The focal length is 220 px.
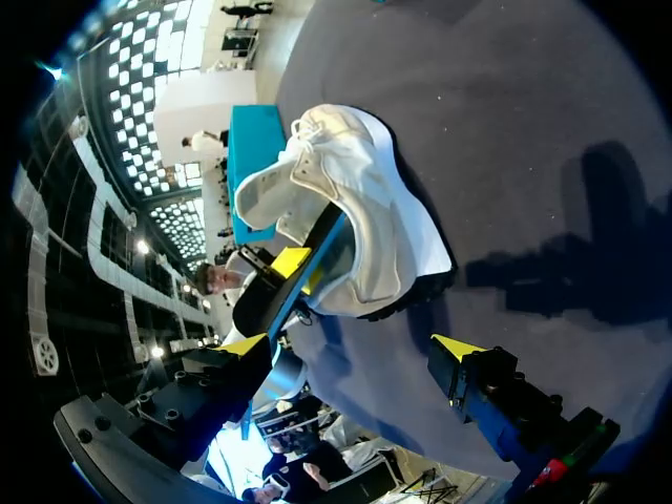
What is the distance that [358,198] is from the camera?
164 mm

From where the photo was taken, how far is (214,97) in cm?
328.5

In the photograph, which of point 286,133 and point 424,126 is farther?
point 286,133

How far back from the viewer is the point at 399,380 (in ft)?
0.940

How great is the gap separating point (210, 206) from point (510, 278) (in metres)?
7.677

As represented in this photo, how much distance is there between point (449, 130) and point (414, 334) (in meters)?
0.223

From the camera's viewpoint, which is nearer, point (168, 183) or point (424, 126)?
point (424, 126)

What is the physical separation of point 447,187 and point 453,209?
0.020 metres

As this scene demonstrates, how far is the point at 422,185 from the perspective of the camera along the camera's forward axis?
0.198 metres

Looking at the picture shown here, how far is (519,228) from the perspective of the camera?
127 mm

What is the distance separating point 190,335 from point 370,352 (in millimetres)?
7547

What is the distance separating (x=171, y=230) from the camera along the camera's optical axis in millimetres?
5154

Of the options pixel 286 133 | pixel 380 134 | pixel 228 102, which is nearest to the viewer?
pixel 380 134

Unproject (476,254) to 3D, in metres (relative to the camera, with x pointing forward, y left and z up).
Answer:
(0.165, -0.106, 0.003)

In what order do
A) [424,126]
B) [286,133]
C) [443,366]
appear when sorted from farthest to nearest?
[286,133] > [424,126] > [443,366]

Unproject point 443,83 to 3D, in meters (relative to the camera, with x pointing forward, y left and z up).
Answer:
(0.141, -0.085, 0.159)

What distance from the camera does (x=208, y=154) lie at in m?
4.700

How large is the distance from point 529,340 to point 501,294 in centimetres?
4.9

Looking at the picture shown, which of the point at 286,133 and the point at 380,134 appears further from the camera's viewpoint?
the point at 286,133

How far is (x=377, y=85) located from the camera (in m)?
0.208

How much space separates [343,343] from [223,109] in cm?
580.3

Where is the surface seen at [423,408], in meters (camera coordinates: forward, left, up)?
(0.247, -0.103, -0.214)

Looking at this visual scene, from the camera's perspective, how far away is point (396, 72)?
0.585 ft
